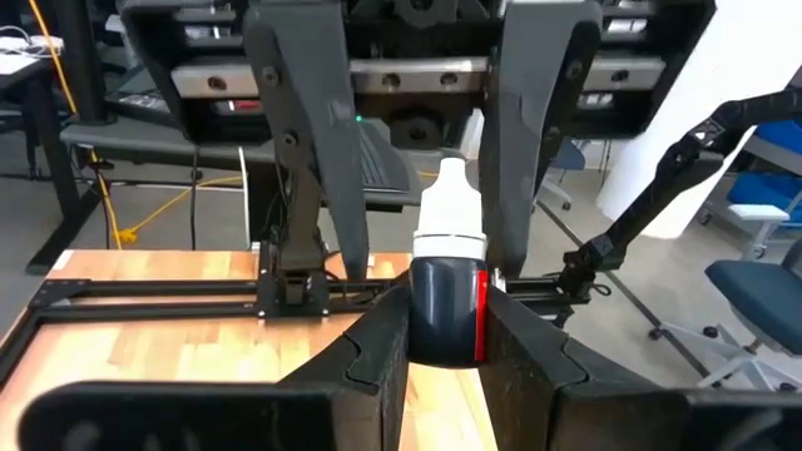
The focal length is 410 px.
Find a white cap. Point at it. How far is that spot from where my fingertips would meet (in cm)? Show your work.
Where the fingertips would meet: pixel (442, 300), depth ≈ 11.0 cm
White cap: pixel (449, 237), depth ≈ 9.8 cm
Ahead = object depth − fingertip depth = 9.8 − 11.0 = -1.2 cm
Right of the fingertips ≈ 0.1 cm
Down from the fingertips ≈ -1.7 cm
Distance = √(ahead² + right² + down²) = √((-1.2)² + 0.1² + (-1.7)²) = 2.1 cm
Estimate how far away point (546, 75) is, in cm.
12.0
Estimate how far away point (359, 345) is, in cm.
7.1
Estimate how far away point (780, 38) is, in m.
2.181
